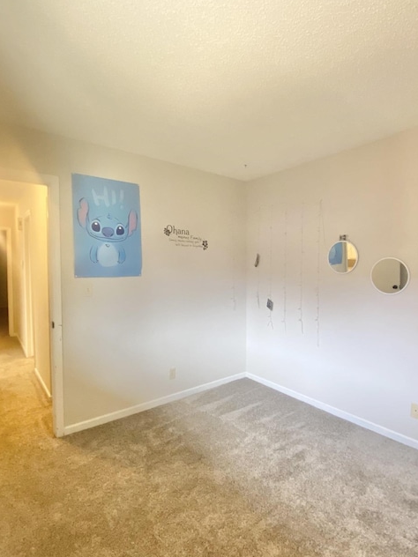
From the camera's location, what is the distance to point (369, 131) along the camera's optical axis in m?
2.38

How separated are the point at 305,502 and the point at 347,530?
10.6 inches

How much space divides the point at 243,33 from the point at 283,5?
0.72 feet

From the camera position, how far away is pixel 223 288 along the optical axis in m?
3.74

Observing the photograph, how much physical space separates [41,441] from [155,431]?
2.96 ft

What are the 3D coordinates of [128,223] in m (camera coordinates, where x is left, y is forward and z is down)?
(0.74, 3.02, -0.52)

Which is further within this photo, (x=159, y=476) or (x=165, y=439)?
(x=165, y=439)

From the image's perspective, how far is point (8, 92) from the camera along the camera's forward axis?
2.05m

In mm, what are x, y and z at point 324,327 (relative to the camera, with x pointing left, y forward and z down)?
(-1174, 3021, 496)

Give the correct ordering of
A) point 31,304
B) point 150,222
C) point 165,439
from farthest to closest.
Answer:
point 31,304
point 150,222
point 165,439

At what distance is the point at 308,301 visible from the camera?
317cm

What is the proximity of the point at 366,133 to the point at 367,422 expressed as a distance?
249cm

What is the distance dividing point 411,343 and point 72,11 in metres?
2.89

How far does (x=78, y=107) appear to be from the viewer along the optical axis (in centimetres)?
218

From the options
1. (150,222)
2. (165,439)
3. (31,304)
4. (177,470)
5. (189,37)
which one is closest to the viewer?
(189,37)

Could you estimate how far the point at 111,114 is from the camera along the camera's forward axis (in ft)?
7.42

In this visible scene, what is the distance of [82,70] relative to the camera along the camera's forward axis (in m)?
1.76

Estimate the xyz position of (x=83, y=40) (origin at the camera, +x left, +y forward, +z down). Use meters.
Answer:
(0.57, 1.53, -1.11)

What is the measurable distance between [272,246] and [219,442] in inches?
83.5

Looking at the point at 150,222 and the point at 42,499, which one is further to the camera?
the point at 150,222

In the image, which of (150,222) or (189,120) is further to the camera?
(150,222)

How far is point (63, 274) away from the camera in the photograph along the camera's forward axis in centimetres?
274

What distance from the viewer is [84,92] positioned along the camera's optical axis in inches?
78.5
